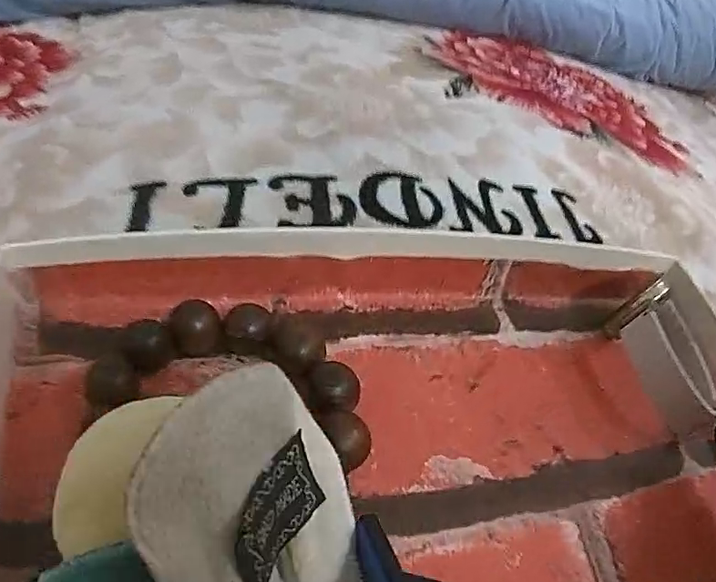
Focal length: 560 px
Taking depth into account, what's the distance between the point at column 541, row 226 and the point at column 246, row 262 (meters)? Roughly 0.191 m
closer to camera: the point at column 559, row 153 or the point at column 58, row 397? The point at column 58, row 397
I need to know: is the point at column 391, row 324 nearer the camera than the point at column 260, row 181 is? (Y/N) Y
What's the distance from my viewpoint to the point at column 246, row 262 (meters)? Roughly 0.213 m
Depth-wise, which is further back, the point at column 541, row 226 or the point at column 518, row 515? The point at column 541, row 226
